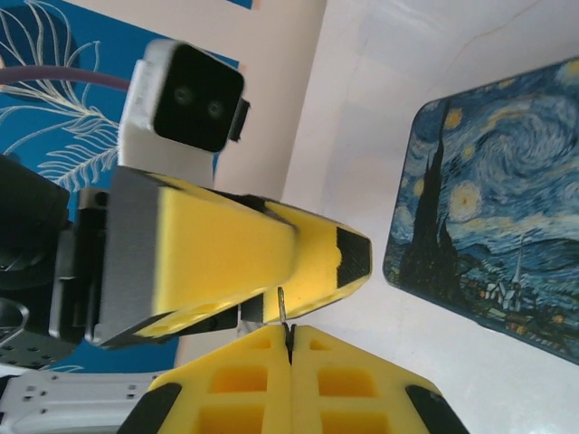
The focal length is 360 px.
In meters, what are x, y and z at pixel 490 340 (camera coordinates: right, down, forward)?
(0.142, 0.086, 0.246)

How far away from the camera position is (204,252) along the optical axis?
0.095 m

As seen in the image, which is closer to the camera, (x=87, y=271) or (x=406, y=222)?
(x=87, y=271)

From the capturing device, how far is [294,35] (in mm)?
758

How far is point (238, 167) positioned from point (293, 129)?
0.489 feet

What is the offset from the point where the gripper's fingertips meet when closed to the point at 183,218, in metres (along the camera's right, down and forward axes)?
(-0.029, -0.033, 0.001)

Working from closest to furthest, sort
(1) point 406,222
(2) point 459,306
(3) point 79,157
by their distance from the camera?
(2) point 459,306 → (1) point 406,222 → (3) point 79,157

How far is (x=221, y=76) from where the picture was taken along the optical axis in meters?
0.166

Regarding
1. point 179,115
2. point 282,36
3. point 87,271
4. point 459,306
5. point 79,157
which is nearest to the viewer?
point 87,271

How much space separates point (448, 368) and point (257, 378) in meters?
0.255

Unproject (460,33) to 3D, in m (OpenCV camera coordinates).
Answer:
(0.163, -0.173, 0.332)

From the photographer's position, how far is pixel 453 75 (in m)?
0.330

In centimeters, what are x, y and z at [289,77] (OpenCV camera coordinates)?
(0.5, -30.2, 76.5)

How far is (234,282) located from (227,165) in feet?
2.199

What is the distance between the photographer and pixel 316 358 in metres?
0.073

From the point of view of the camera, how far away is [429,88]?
0.359 meters

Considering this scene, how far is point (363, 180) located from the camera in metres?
0.444

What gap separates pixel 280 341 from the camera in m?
0.081

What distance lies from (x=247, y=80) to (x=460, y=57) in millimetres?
496

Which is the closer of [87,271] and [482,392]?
[87,271]

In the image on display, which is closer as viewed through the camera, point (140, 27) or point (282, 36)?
point (140, 27)

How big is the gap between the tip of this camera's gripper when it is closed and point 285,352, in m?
0.019

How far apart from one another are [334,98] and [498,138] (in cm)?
41.6

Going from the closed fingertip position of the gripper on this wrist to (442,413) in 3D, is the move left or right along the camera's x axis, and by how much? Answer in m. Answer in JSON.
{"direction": "right", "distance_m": 0.023}

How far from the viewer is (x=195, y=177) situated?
0.564 ft

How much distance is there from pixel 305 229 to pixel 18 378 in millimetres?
419

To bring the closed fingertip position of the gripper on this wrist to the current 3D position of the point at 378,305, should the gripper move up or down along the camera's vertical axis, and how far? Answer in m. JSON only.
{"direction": "down", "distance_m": 0.058}
